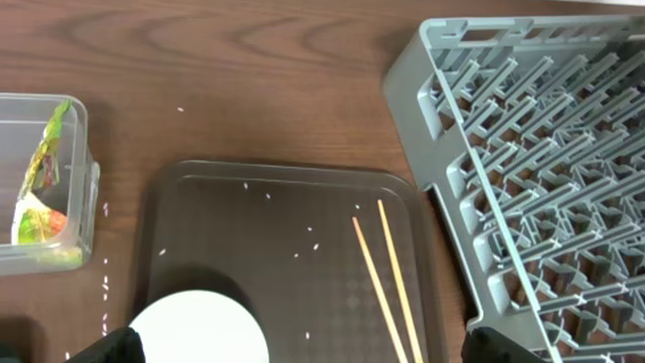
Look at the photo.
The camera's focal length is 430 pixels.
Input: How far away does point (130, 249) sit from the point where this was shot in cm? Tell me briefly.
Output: Its depth is about 40.0cm.
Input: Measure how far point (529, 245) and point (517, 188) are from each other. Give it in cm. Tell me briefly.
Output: 7.7cm
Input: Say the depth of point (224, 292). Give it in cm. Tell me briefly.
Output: Close to 40.3cm.
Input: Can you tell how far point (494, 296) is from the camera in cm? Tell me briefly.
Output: 40.9cm or so.
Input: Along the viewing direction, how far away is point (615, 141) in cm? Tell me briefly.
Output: 53.5cm, roughly.
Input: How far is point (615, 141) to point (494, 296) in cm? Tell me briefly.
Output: Straight line: 28.0cm.
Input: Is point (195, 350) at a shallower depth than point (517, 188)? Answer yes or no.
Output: yes
